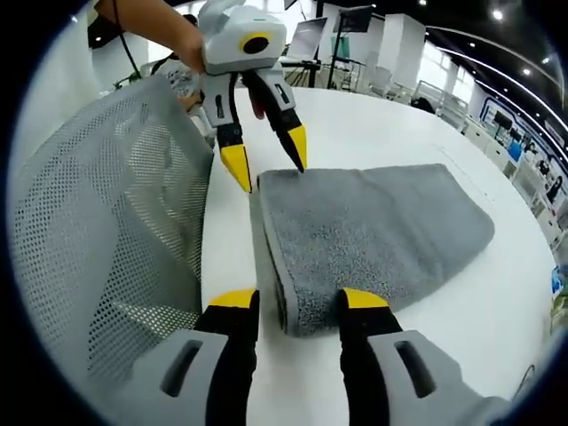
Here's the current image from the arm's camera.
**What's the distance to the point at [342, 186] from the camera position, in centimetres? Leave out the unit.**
22.1

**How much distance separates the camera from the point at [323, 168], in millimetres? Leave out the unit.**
266

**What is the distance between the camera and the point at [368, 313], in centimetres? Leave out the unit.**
7.7

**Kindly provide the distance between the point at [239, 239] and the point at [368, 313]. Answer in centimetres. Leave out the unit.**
13.7

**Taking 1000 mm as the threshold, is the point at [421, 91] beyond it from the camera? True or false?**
true

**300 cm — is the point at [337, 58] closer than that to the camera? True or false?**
true

